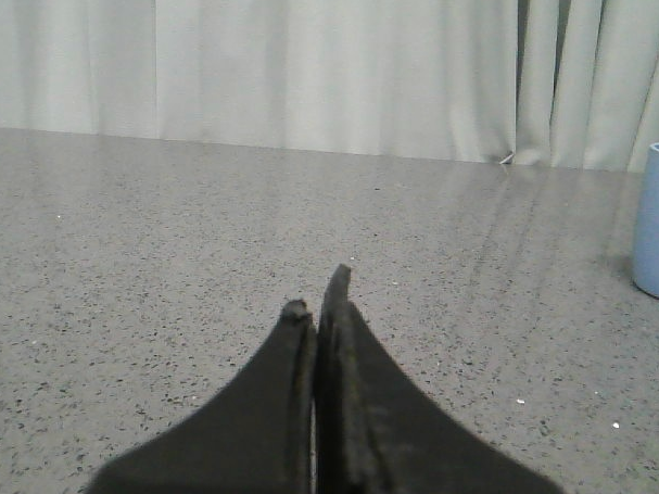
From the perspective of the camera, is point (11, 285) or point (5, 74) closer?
point (11, 285)

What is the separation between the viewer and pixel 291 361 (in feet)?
0.303

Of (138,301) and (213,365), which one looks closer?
(213,365)

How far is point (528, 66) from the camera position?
73.9 cm

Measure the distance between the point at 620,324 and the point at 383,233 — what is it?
19.9 centimetres

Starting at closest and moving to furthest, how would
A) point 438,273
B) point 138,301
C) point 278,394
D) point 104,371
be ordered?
1. point 278,394
2. point 104,371
3. point 138,301
4. point 438,273

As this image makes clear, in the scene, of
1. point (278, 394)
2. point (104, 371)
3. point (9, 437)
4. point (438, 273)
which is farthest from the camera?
point (438, 273)

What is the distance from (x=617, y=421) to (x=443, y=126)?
572mm

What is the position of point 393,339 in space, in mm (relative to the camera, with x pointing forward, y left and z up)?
(317, -38, -54)

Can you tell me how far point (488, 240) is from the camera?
1.589 feet

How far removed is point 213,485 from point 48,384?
0.239 meters

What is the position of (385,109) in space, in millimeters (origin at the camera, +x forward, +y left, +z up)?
(761, -82, 199)

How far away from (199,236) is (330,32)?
0.407 metres

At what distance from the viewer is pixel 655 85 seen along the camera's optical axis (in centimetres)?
75.8

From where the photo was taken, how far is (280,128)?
0.767 m

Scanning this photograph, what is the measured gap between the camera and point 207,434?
0.220ft

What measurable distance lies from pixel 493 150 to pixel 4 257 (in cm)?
64.5

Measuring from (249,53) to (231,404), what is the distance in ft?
2.337

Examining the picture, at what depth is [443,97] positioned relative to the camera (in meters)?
0.755

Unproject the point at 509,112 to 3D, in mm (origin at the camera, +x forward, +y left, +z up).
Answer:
(757, -257, 193)

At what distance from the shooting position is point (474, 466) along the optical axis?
0.064 meters

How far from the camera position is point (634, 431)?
25.9cm
